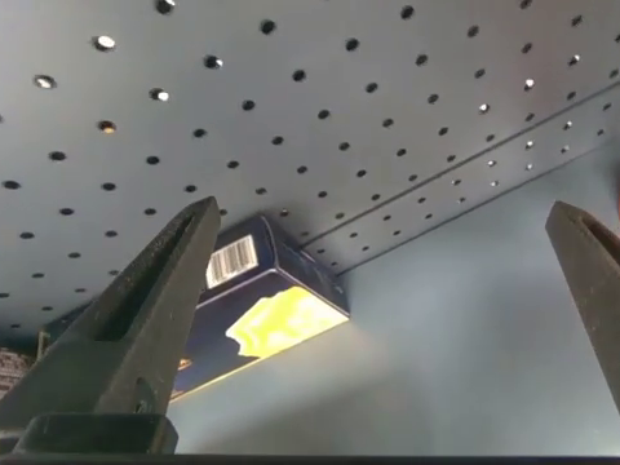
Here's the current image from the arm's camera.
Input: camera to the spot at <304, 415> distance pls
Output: The camera is 26.0 cm from the spot at <304, 415>.
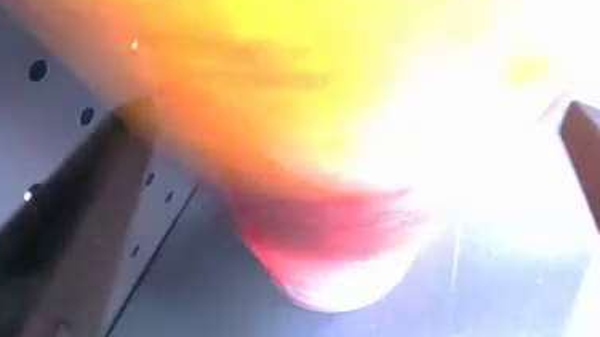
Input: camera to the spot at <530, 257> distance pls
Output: The camera is 20.1 cm from the spot at <530, 257>.
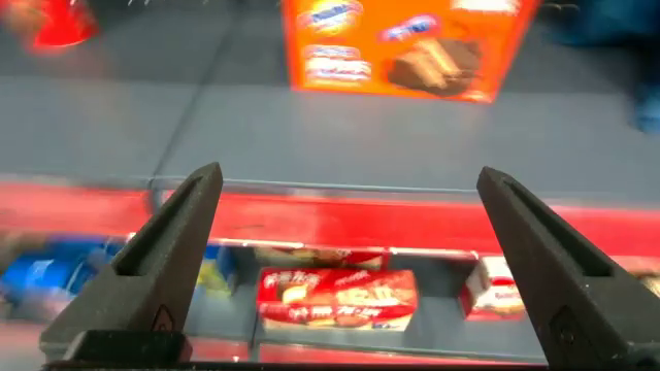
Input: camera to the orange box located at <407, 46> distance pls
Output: The camera is 27.0 cm from the orange box located at <407, 46>.
